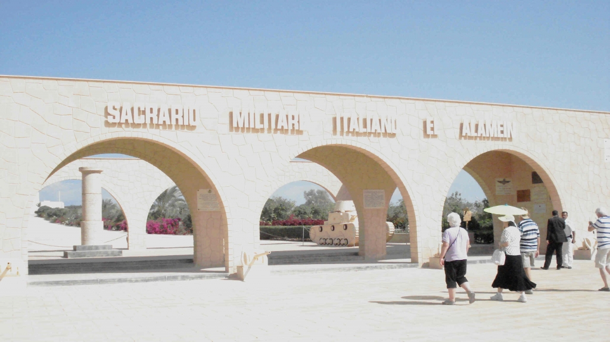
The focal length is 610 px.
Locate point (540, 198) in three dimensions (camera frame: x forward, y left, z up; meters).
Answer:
(19.20, -7.37, -0.86)

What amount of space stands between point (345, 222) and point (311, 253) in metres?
7.48

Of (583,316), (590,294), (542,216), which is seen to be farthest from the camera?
(542,216)

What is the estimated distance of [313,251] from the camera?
66.6 feet

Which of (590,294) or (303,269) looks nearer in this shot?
(590,294)

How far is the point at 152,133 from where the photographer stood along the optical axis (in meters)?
13.2

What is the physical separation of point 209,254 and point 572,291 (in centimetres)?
974

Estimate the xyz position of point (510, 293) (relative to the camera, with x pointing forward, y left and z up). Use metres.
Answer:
(10.43, -3.50, -2.08)

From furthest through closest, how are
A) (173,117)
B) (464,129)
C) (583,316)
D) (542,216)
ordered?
(542,216) → (464,129) → (173,117) → (583,316)

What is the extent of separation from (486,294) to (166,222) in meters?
29.3

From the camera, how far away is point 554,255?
60.2 ft

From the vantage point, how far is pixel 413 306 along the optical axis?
9117mm

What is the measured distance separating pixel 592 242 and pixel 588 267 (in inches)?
101

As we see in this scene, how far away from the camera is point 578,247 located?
57.5 feet

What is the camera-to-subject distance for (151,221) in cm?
3731

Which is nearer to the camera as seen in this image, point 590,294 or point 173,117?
point 590,294

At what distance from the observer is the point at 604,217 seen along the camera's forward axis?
34.8 ft

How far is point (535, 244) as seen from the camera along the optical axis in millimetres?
11086

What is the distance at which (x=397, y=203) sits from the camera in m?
57.9

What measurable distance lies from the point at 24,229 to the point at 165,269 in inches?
209

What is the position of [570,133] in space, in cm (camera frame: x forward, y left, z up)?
(1795, -776, 110)

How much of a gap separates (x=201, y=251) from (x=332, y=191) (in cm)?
1417

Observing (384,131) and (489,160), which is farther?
(489,160)
